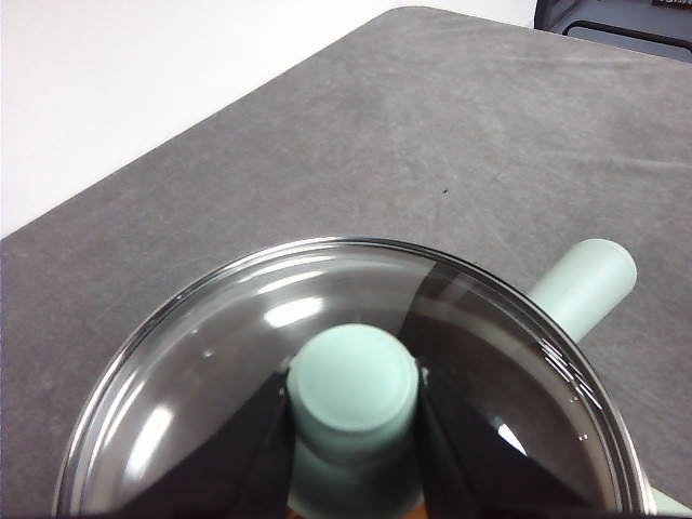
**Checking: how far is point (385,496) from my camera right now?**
Around 4 in.

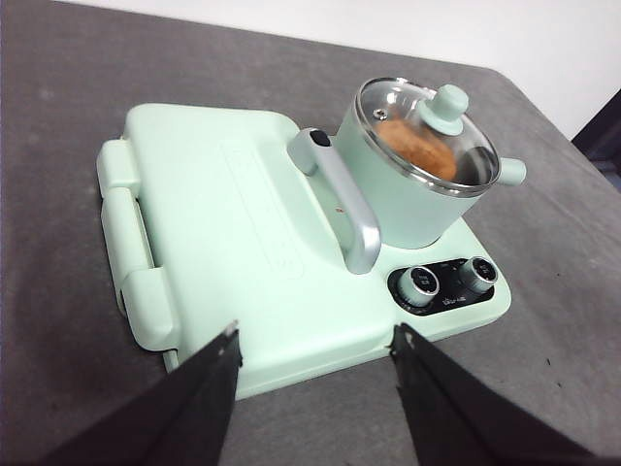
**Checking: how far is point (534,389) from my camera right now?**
Around 18 in.

